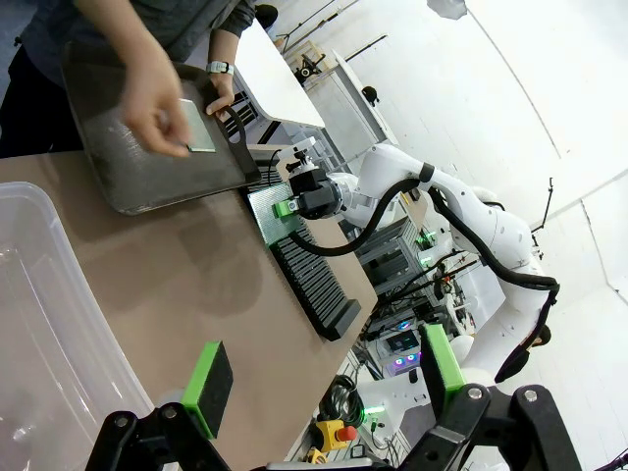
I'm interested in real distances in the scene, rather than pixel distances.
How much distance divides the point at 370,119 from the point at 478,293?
79.28 inches

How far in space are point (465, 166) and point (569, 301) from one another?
2.282 metres

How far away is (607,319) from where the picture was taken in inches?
119.21

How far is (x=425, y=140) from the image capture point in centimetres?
394.6

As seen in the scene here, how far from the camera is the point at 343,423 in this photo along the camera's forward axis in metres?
0.891

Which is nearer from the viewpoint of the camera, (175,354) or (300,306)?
(175,354)

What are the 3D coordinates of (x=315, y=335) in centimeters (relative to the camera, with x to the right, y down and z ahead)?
(0.3, 21.1, 77.6)

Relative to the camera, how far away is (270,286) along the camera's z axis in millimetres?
723

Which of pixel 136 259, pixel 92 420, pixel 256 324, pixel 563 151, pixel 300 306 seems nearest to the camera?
pixel 92 420

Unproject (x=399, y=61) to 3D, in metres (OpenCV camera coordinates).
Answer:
(1.015, -2.127, 3.772)

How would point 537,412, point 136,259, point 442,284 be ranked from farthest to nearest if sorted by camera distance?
point 442,284
point 136,259
point 537,412

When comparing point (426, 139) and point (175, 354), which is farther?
point (426, 139)

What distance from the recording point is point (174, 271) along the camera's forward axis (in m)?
0.531

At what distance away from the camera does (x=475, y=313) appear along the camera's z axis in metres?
2.554

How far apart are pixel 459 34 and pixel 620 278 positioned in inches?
144.34

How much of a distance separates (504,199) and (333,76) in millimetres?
2472

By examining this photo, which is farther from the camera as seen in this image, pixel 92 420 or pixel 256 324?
pixel 256 324

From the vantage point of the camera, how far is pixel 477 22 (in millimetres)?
3289

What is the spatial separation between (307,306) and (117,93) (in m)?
0.582

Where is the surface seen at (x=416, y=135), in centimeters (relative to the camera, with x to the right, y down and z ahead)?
(120.8, -123.9, 396.6)

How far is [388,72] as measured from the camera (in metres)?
3.863

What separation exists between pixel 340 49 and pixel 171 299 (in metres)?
4.293

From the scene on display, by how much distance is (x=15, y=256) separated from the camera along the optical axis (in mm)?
313
